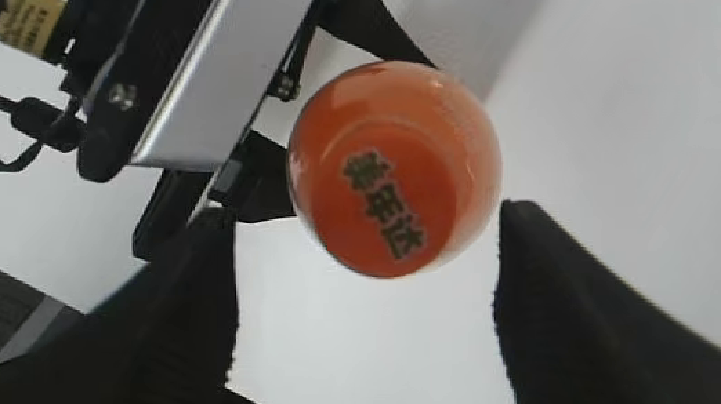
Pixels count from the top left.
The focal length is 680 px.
How much farther forward along the approach axis is the cap at (395, 168) than the fingertips? Round it. Write numbers in words.
one centimetre
